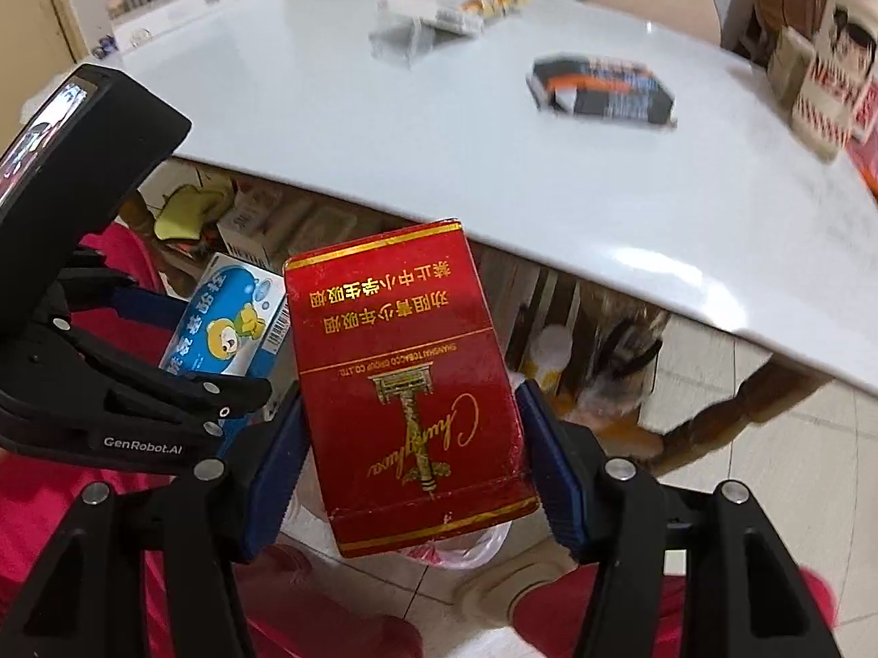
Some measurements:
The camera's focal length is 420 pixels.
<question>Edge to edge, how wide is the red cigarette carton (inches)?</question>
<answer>2.1</answer>
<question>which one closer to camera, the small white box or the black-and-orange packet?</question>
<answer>black-and-orange packet</answer>
